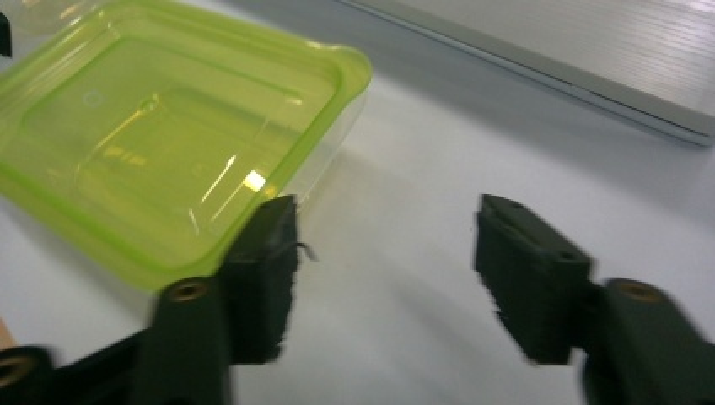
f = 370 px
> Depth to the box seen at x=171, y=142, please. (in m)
0.185 metres
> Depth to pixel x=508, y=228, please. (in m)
0.082 metres
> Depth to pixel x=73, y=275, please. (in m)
0.167 metres
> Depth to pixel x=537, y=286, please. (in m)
0.070 metres
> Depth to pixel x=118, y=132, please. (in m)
0.192 metres
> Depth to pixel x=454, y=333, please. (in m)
0.138 metres
